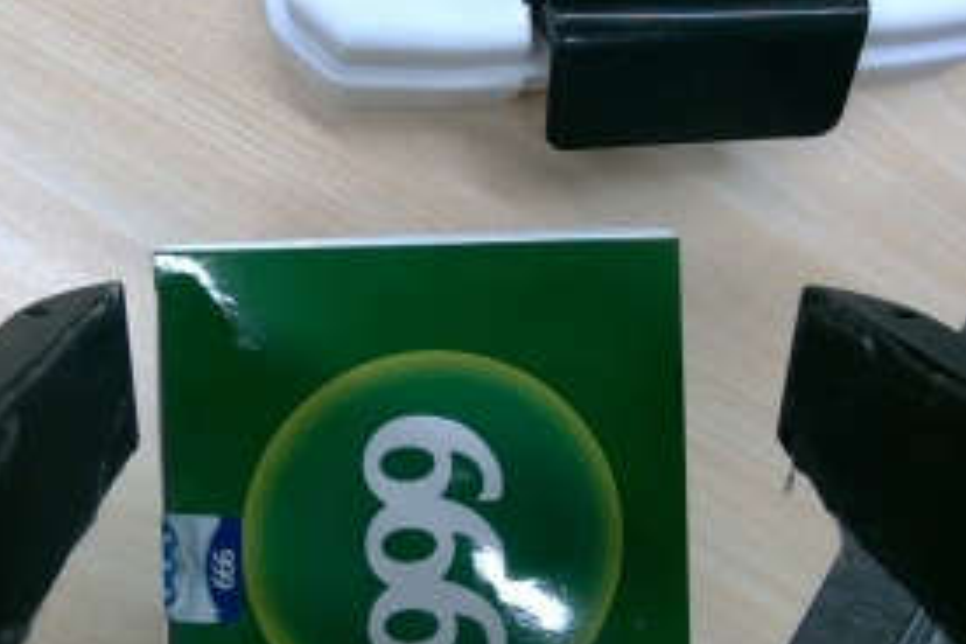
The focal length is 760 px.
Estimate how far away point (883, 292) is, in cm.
18.9
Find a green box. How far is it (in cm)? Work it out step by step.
Pixel: (425, 404)
Opposite edges: (167, 469), (682, 455)
Span in the image = sqrt((682 - 167)^2 + (469 - 455)^2) = 515 px
True span: about 7.4 cm
Depth = focal length * true span / span in the image = 760 * 7.4 / 515 = 10.9 cm
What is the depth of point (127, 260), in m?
0.181
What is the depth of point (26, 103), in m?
0.180
